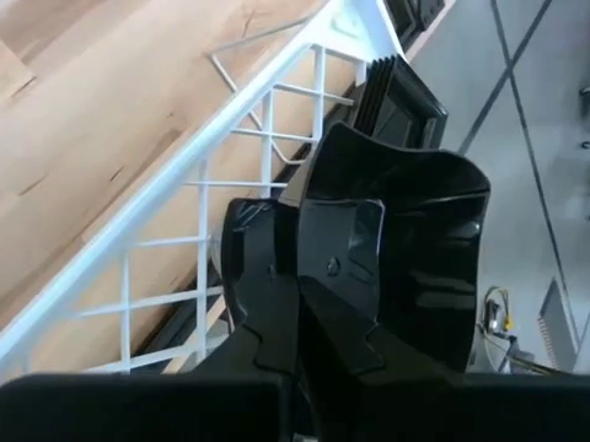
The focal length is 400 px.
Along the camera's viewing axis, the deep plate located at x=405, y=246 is 0.16 metres out.
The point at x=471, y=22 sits 2.46 metres from the camera.
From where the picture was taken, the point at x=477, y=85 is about 2.60 metres away.
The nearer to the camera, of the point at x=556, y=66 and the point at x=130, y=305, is the point at x=130, y=305.
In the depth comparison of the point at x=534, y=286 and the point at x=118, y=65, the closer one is the point at x=118, y=65.
